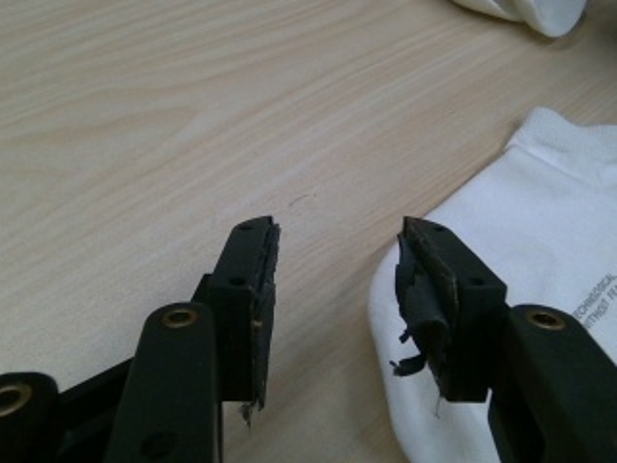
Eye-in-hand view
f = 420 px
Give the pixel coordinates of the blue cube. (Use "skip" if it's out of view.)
skip

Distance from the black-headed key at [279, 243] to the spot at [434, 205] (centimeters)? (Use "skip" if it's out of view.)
skip

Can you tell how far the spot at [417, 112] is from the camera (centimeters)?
19.1cm

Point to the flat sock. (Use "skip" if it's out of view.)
[560, 290]

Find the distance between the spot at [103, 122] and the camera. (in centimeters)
16.1cm

